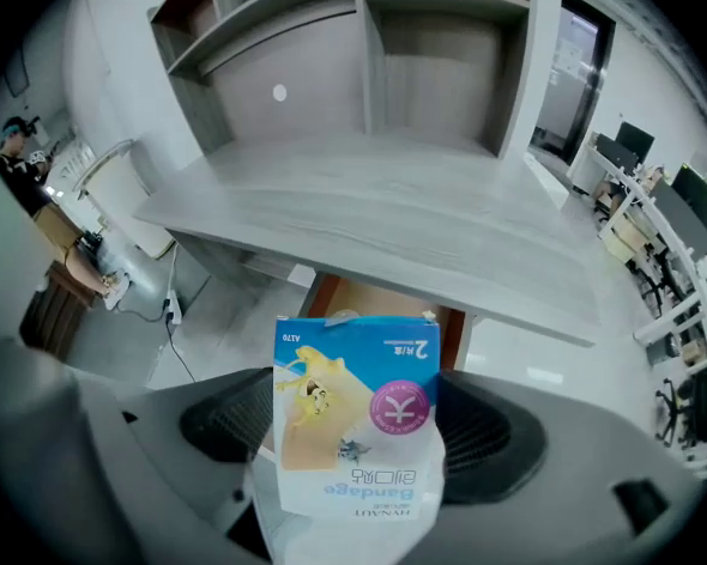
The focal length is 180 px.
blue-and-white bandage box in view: Y
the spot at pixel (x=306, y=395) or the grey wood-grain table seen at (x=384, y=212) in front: the spot at pixel (x=306, y=395)
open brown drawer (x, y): (x=366, y=301)
